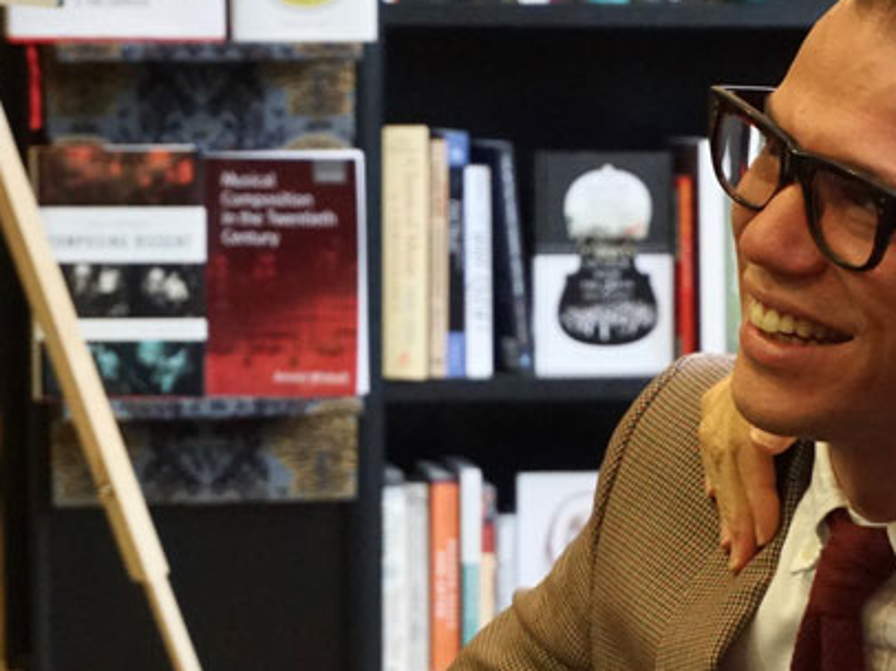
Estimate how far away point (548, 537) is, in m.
3.656
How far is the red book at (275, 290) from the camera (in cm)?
342.4
